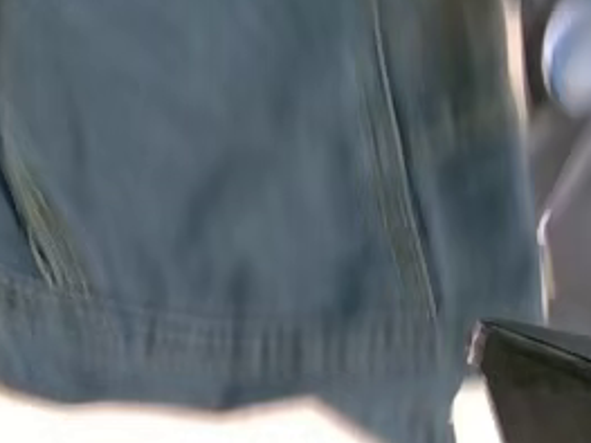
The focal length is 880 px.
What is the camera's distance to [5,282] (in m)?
0.200

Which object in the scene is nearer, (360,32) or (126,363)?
(126,363)

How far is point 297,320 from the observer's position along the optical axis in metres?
0.283

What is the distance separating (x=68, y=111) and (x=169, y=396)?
0.085 meters

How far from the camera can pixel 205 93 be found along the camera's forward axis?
277 mm

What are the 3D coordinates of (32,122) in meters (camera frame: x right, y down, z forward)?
(-0.064, -0.024, 0.212)

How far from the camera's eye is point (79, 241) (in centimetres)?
21.9

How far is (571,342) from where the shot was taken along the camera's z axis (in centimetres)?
9.0

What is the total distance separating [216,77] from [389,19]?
0.089 m

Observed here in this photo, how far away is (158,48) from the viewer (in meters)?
0.263

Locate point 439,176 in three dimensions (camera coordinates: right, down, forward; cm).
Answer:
(5.0, -1.5, 33.5)

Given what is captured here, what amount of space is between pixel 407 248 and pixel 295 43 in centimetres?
8.1

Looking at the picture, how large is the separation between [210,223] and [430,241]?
3.73 inches

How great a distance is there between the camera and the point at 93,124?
0.232m

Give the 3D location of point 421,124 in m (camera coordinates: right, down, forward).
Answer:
(0.044, -0.034, 0.338)

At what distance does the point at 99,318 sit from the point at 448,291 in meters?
0.145

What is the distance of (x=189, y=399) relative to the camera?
25.4 cm

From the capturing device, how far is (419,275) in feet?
1.047

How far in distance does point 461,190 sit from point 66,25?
16.4cm
